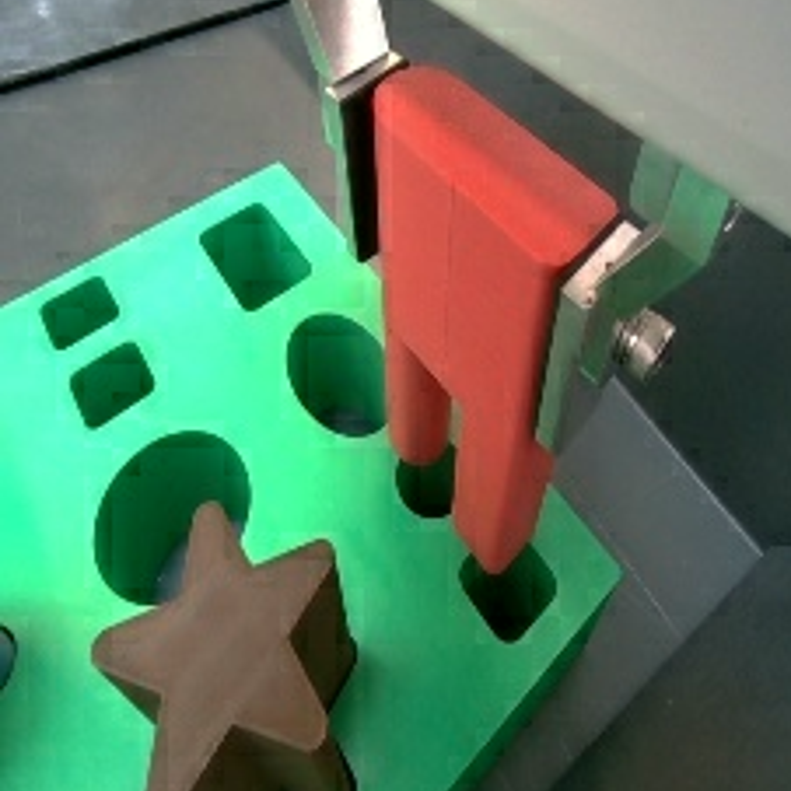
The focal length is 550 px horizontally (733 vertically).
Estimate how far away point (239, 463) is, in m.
0.205
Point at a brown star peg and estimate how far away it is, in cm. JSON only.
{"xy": [239, 673], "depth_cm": 11.5}
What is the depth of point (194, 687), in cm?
11.3
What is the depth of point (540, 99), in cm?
29.6
